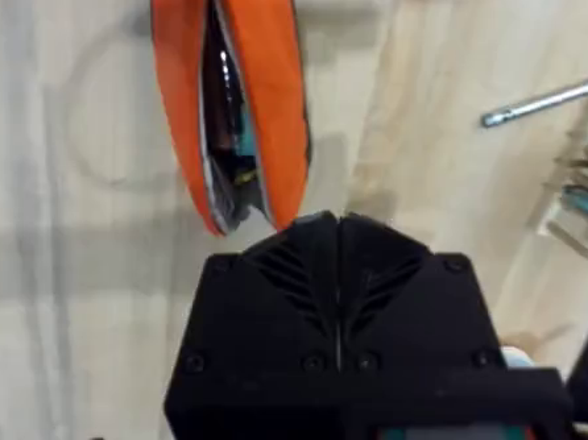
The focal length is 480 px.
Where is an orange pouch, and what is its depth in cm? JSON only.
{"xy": [222, 9], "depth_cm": 23.1}
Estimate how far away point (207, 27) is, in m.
0.24
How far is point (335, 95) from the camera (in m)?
0.36
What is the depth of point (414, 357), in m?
0.12
